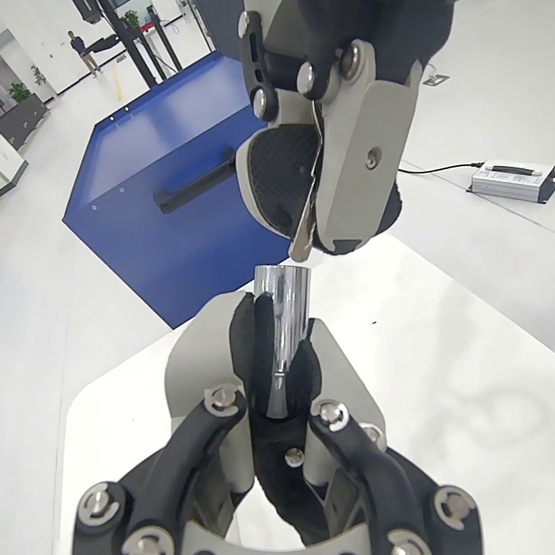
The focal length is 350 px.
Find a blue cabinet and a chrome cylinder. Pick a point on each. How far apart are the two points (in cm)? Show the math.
Blue cabinet: pixel (155, 208), depth ≈ 52.5 cm
Chrome cylinder: pixel (282, 314), depth ≈ 10.9 cm
Gap in the image plane ≈ 26.2 cm
Depth gap = 52.5 - 10.9 = 41.6 cm
Straight-line distance = sqrt(gap in the image plane^2 + depth gap^2) = sqrt(26.2^2 + 41.6^2) = 49.2 cm
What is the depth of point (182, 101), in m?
0.73
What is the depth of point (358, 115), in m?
0.09
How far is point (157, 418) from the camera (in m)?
0.48
